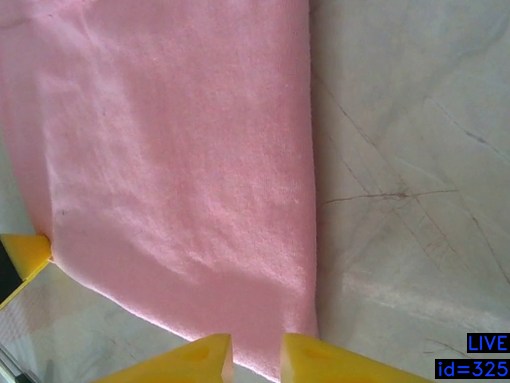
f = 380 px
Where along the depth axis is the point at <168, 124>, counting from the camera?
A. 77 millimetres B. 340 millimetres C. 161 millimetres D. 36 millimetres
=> C
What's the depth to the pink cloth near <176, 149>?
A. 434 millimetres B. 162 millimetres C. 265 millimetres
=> B
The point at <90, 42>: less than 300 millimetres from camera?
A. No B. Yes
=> B
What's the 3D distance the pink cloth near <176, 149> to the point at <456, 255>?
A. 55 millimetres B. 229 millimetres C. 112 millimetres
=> C
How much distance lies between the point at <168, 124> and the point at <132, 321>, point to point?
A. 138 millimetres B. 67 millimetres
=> A
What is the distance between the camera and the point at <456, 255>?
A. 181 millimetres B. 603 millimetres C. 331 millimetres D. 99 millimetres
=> D
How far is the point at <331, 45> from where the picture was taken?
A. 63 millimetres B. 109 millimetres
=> B
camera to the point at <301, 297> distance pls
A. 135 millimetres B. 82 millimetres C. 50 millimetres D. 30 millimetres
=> A
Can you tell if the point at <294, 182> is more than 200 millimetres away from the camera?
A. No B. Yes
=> A
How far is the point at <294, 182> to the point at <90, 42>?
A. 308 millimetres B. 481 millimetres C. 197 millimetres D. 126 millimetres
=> D
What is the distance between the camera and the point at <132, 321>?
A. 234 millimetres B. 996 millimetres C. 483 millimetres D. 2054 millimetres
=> A
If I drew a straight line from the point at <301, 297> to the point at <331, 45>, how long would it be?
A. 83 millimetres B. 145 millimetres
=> A
